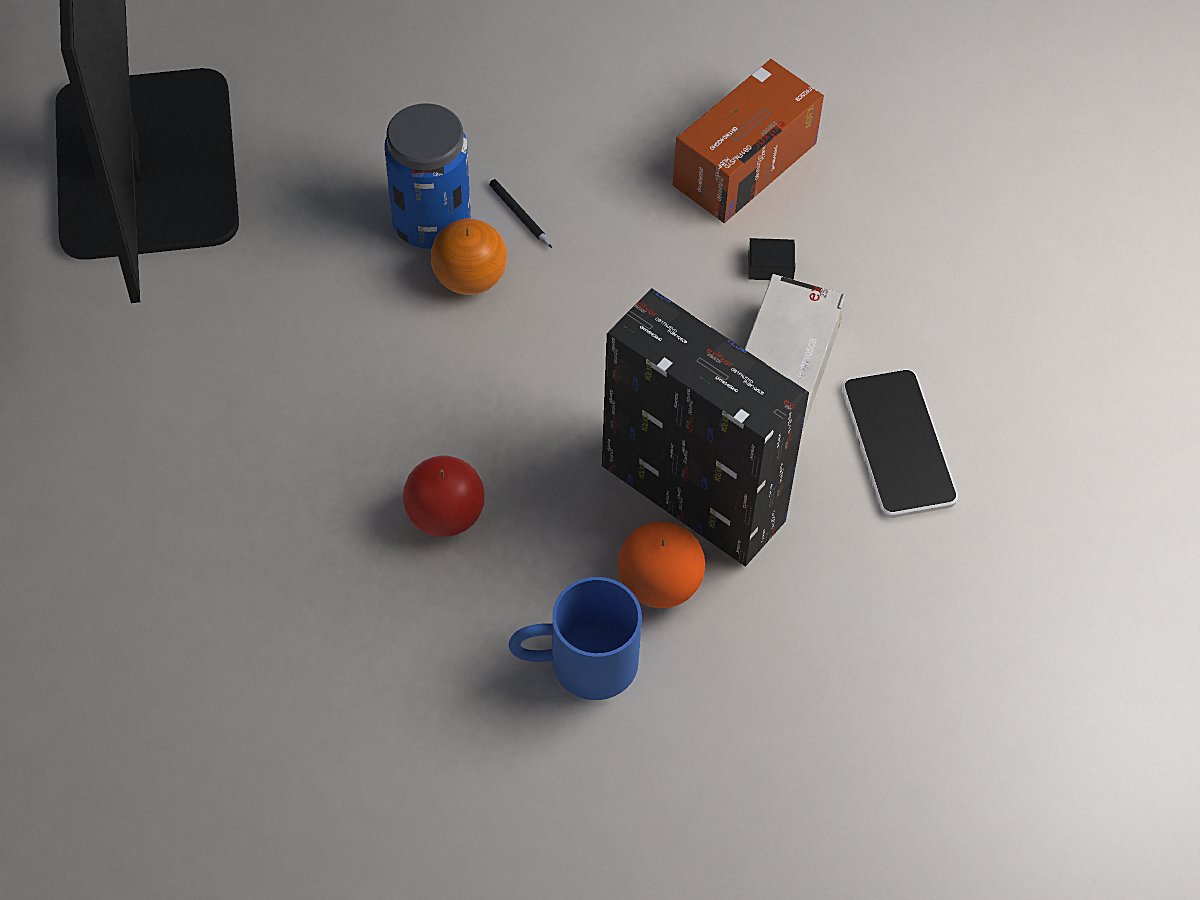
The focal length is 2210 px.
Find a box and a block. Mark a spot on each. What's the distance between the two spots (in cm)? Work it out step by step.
Box: at (747, 140), depth: about 209.6 cm
Block: at (771, 258), depth: about 208.7 cm
Difference in the image plane: about 11.5 cm
Depth difference = 209.6 - 208.7 = 0.9 cm
Straight-line distance = sqrt(difference in the image plane^2 + depth difference^2) = sqrt(11.5^2 + 0.9^2) = 11.5 cm
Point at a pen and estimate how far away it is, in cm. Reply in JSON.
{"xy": [519, 211], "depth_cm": 212.8}
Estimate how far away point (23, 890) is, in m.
1.769
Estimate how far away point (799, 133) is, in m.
2.140
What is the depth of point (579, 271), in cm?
210.2
